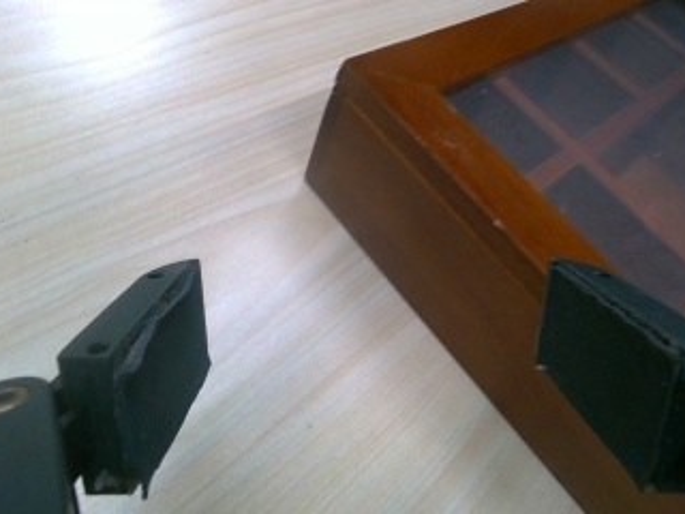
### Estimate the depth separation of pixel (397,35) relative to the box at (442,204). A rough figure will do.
122 mm

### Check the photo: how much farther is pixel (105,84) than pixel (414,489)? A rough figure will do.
46 mm

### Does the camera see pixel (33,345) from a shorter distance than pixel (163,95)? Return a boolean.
True

